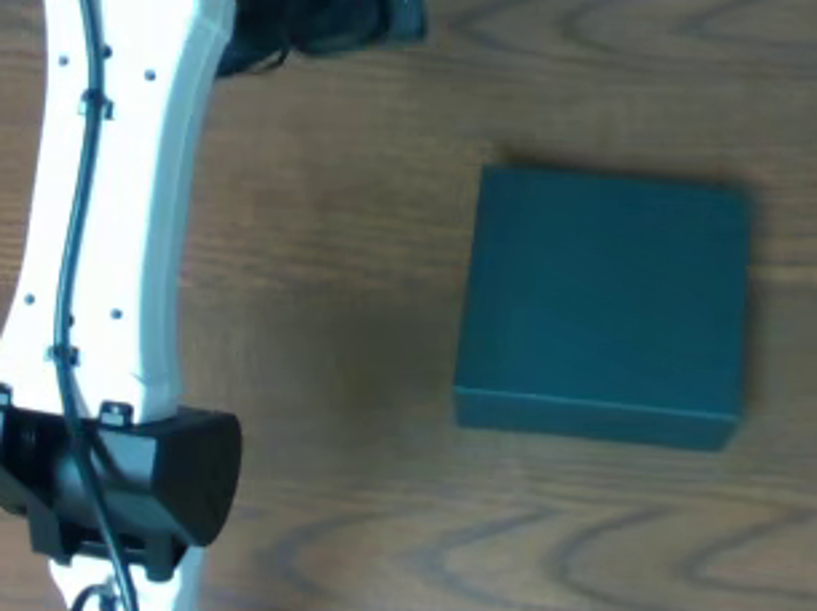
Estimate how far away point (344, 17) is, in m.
0.639
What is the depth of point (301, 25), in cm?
63.2
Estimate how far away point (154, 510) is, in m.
0.493
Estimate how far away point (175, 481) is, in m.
0.506
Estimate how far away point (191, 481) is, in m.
0.527
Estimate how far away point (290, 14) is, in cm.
61.4
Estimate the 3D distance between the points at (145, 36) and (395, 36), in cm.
20.8
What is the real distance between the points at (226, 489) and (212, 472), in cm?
2.8
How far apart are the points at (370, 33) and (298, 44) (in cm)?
4.0
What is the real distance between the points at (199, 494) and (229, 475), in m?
0.042
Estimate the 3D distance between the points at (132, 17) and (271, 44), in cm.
18.4
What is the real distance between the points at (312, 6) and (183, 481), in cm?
25.8
